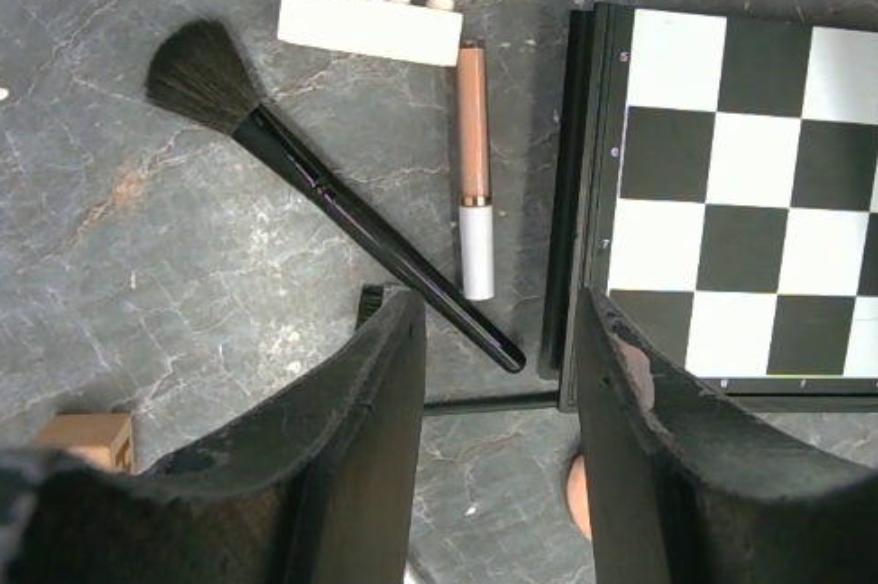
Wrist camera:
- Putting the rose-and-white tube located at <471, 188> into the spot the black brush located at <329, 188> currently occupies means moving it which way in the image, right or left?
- left
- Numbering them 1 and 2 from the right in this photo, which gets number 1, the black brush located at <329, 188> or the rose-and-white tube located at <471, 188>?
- the rose-and-white tube
